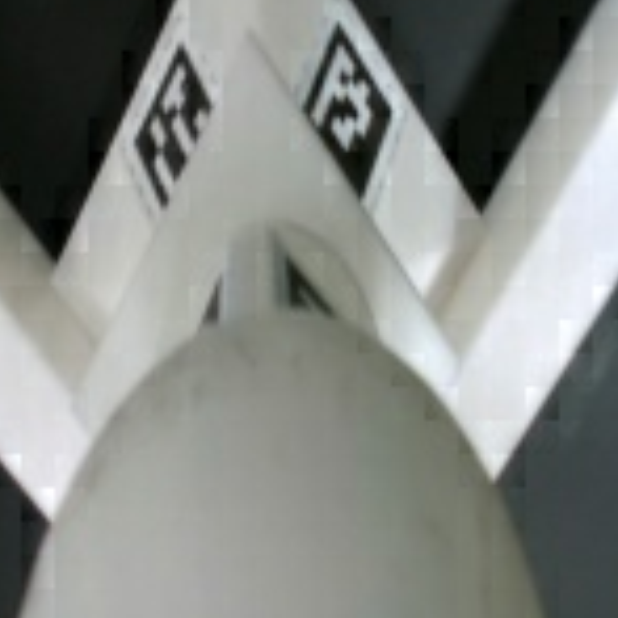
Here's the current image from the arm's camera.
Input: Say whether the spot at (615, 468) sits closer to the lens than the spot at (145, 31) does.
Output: nope
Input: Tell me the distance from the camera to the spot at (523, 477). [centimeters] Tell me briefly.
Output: 20.8 cm, roughly.
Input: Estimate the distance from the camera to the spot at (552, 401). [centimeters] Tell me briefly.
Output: Depth: 20.4 cm.
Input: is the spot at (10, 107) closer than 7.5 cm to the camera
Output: nope
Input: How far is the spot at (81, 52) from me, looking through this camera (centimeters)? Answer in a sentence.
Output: I'd say 17.9 cm.
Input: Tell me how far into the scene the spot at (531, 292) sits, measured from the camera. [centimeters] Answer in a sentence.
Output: It's roughly 16.4 cm from the lens.
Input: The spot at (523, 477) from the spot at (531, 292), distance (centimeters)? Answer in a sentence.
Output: The distance is about 5.5 cm.
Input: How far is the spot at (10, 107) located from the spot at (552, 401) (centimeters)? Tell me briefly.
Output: Just about 16.4 cm.
